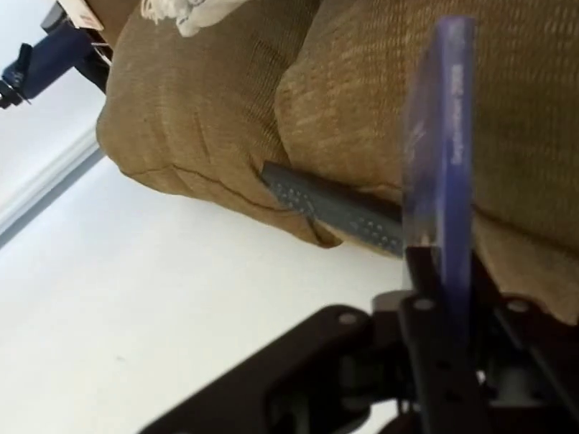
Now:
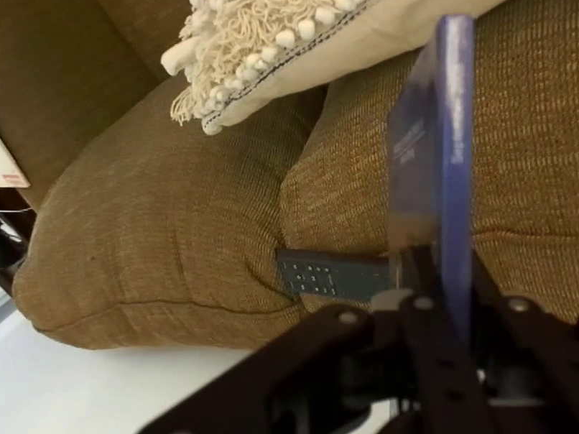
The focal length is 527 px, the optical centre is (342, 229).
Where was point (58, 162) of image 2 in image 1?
[124, 5]
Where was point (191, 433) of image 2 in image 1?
on the gripper
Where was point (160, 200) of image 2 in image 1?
[184, 78]
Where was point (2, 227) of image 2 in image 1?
[102, 58]
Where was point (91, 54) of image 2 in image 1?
out of view
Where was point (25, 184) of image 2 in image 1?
[99, 26]
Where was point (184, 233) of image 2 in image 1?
[203, 119]
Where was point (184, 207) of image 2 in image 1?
[201, 91]
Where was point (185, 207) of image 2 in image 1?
[202, 92]
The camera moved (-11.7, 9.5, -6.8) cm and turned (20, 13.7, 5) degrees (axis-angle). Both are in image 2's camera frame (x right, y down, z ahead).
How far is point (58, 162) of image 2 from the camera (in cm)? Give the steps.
In image 1: (124, 5)
Lens distortion: small
With the camera's turn undone = (124, 5) rotated by (-20, -13.7, -5) degrees = (-30, 212)
Disparity in x = -30 - 58 = -88 px
Pixels from centre = -30 - 342 = -372 px
Depth = (focal length * move right - pixels from centre * move ahead) / disparity = (527 * (-11.7) - (-372) * (-6.8)) / (-88) = (-6165.9 - 2529.6) / (-88) = -8695.5 / (-88) = 98.8 cm
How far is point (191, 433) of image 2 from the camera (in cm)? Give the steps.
In image 1: it moves with the camera, so can't triangulate
Estimated depth ≈ 8.6 cm
